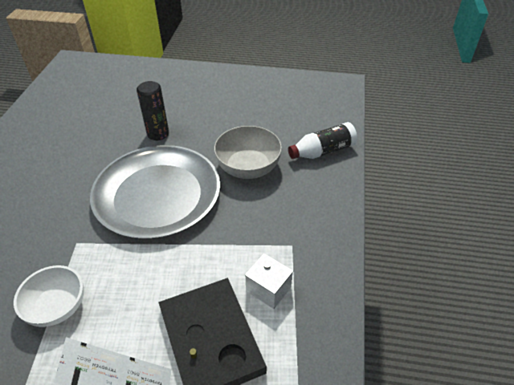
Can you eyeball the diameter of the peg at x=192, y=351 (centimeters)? 1.0 cm.
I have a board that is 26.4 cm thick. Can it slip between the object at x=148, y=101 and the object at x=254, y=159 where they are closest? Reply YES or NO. NO.
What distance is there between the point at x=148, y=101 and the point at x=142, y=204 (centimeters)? 22.9 cm.
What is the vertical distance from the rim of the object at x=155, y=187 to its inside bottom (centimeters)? 2.1 cm.
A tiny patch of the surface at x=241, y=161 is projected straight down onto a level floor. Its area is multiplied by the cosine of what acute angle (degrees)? 0°.
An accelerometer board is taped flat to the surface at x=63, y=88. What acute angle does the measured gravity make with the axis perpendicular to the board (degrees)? 0°.
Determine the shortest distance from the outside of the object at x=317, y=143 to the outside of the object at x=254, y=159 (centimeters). 2.2 cm.
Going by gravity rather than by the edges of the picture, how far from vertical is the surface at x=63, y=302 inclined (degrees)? 90°.
